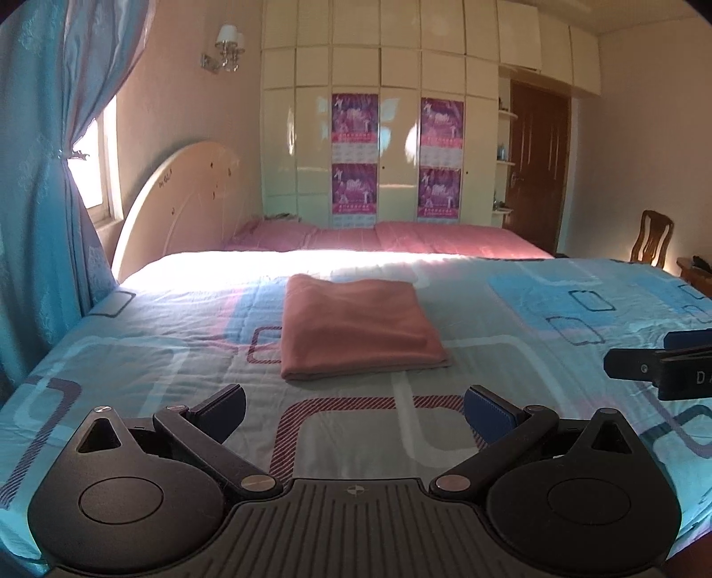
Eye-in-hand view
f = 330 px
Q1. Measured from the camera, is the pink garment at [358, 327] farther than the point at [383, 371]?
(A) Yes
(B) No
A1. A

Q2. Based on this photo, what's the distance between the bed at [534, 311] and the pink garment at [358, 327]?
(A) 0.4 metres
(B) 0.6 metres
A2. A

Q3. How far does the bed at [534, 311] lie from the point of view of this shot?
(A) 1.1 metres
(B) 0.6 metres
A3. B

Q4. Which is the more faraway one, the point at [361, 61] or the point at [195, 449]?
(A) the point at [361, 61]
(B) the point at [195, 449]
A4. A

